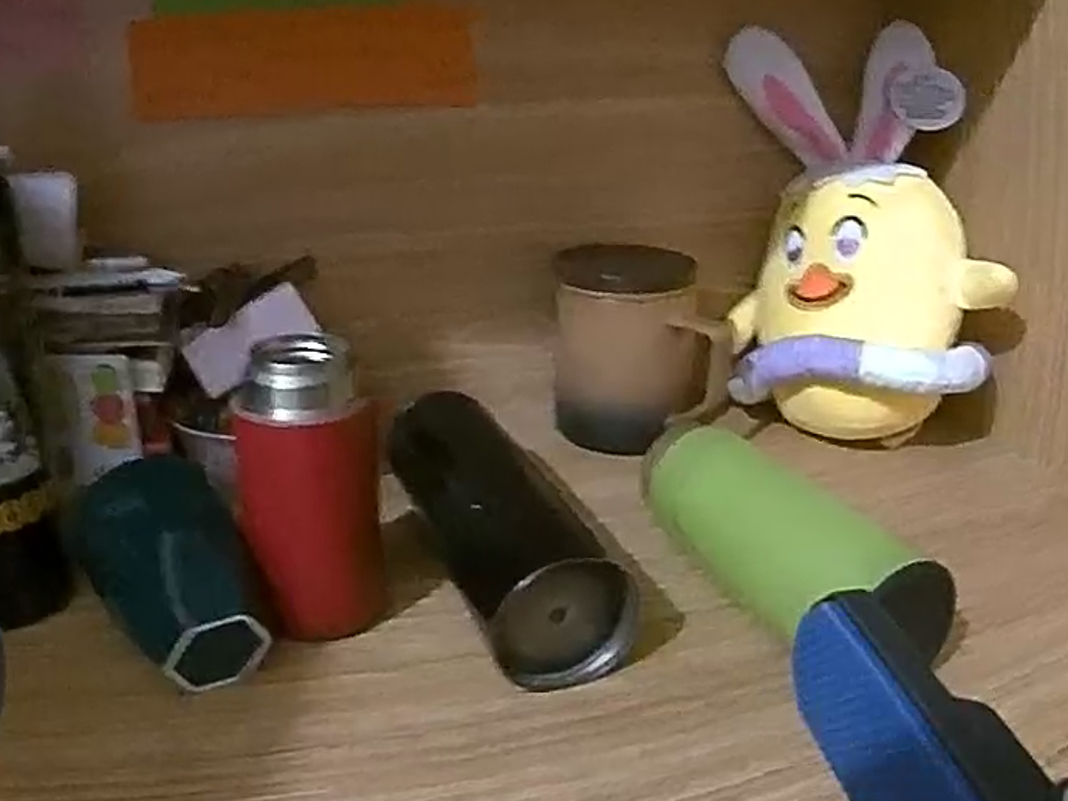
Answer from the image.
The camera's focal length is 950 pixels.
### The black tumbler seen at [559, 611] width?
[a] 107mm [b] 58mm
[b] 58mm

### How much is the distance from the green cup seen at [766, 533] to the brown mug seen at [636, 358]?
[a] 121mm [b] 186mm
[b] 186mm

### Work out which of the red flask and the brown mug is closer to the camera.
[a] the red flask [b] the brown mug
[a] the red flask

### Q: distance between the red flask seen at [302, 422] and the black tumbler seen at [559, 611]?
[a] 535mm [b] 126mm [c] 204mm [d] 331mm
[b] 126mm

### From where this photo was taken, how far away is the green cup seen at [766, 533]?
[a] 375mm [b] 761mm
[a] 375mm

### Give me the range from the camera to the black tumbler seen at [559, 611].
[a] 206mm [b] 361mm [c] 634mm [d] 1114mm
[b] 361mm

